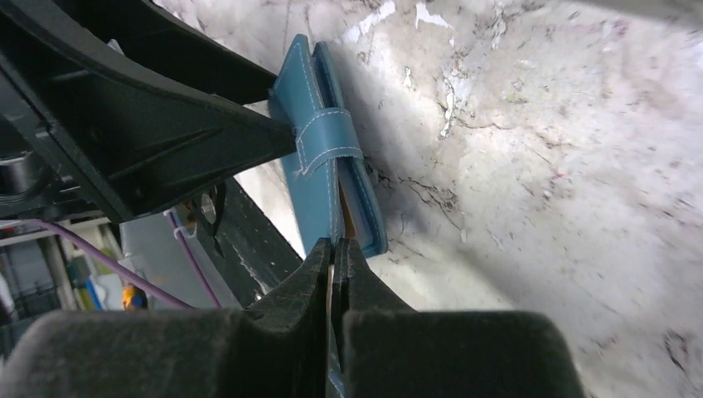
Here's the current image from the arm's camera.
the surface at [421, 26] camera distance (cm):
14.8
Euclidean the surface at [387, 293]–the surface at [50, 237] (cm):
270.8
front-most of the surface at [387, 293], the surface at [50, 237]:
surface at [387, 293]
the surface at [295, 104] range from camera (cm):
17.5
shallower of the surface at [93, 306] and the surface at [25, 48]:
surface at [25, 48]
the surface at [274, 187] observed depth (cm):
26.4
Distance (the surface at [25, 48], the surface at [295, 104]) (cm):
9.8
